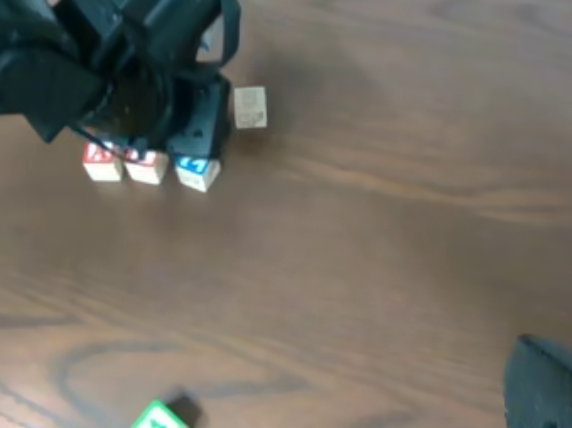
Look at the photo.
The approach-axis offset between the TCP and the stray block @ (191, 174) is 38.7 cm.
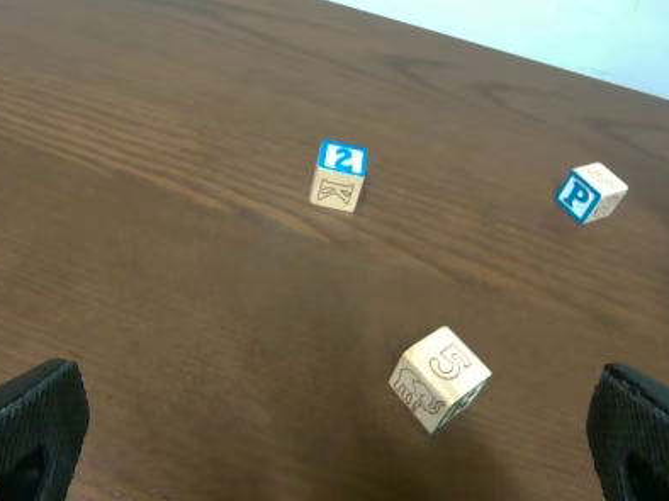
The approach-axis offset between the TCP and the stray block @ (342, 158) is 24.1 cm.
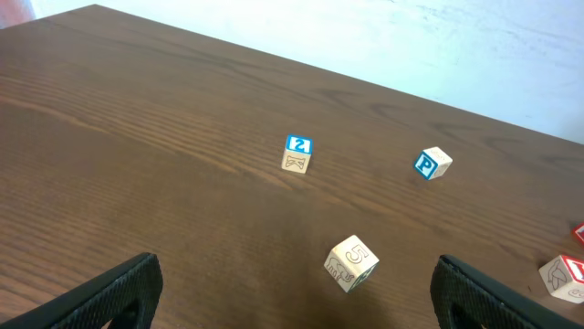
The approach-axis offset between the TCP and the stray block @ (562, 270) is 13.9 cm.
